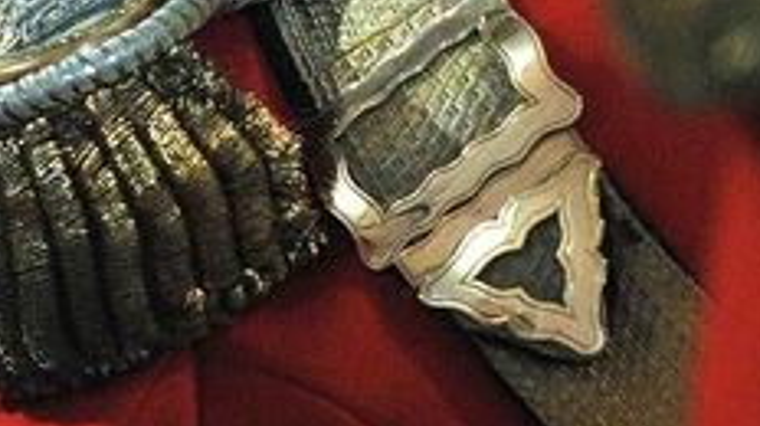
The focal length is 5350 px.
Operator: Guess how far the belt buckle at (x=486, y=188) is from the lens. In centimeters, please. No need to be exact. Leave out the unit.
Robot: 148
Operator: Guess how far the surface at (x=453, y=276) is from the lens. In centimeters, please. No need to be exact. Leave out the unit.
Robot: 148
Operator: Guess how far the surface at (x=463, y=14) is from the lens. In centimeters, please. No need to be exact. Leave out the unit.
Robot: 150
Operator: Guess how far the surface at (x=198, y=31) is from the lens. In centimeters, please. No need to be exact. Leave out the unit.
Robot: 152
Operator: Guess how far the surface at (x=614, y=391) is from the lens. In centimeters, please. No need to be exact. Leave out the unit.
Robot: 147
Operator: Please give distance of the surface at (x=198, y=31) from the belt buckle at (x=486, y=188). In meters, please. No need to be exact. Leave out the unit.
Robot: 0.10
